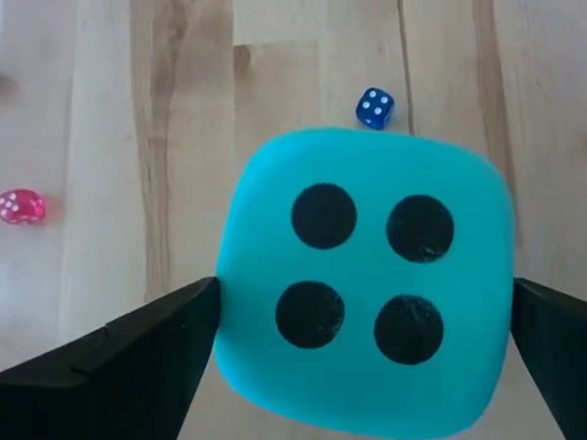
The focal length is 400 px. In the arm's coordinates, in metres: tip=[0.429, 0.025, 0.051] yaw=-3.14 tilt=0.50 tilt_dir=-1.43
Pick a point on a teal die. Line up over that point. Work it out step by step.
Teal die: at (361, 281)
Where the gripper would land: (365, 292)
Error right in the picture ≈ -0.001 m
Error up in the picture ≈ 0.003 m
Picture right, in the arm's axes = (cos(yaw), sin(yaw)) = (cos(-3.14), sin(-3.14)) = (-1.000, -0.002)
Picture up, in the arm's axes = (-sin(yaw), cos(yaw)) = (0.002, -1.000)
Move = error right * picture right + error up * picture up = -0.001 * (-1.000, -0.002) + 0.003 * (0.002, -1.000) = (0.001, -0.003) m
Goal = tip + move = (0.429, 0.025) + (0.001, -0.003) = (0.430, 0.022) m
Distance to move = sqrt(0.001^2 + (-0.003)^2) = 0.003 m
Lined up already (within 0.02 m)? 0.003 < 0.02, so yes
